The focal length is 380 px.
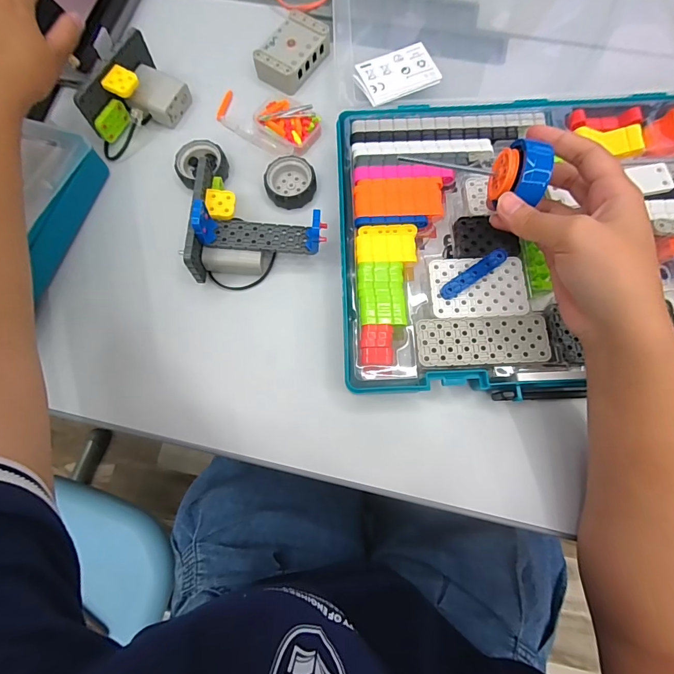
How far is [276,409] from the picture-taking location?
0.329 meters

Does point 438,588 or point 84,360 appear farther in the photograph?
point 438,588

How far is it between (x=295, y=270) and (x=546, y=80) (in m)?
0.345

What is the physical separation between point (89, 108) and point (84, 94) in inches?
0.43

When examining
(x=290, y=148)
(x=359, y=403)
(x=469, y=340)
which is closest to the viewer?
(x=469, y=340)

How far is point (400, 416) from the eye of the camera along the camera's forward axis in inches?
12.55

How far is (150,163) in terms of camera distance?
380mm

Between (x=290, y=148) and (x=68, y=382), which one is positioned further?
(x=290, y=148)

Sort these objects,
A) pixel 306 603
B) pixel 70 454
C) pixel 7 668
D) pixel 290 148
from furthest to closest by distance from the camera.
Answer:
pixel 70 454 > pixel 290 148 > pixel 306 603 > pixel 7 668

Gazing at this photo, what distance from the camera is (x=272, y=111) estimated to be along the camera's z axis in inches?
15.03

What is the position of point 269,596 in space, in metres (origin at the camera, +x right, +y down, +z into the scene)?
(-0.037, 0.142, 0.204)

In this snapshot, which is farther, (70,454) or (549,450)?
(70,454)

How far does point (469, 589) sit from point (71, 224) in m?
0.541

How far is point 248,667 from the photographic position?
0.552 feet

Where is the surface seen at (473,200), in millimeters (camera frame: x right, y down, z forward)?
(118, -117, 325)

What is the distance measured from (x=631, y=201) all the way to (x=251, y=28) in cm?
42.2

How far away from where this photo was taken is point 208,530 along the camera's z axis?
1.467 ft

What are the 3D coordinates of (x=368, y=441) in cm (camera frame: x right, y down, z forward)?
(2.7, 8.8, 31.8)

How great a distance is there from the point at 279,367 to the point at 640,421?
260 millimetres

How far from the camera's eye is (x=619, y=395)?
23.8cm

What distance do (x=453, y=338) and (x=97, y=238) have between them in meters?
0.348

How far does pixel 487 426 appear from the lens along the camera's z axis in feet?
1.029

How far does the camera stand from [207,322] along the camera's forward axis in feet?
1.111
